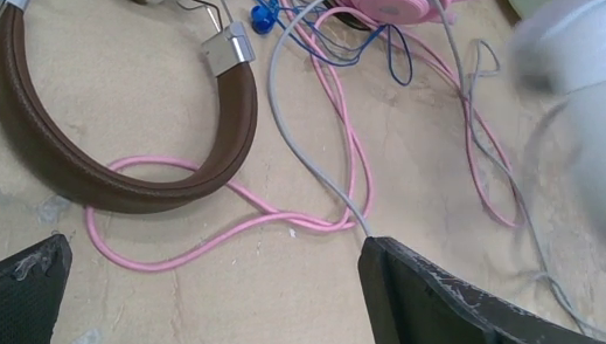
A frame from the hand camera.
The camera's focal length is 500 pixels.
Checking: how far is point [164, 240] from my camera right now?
Approx. 274 mm
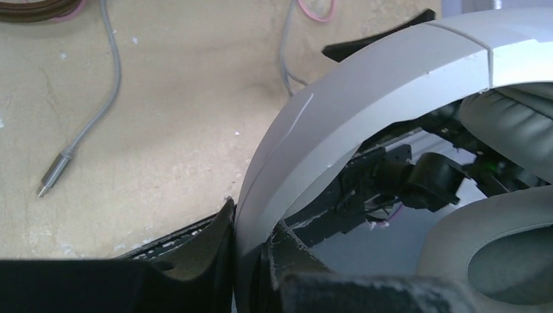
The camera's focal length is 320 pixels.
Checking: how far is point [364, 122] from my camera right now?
Approx. 81 mm
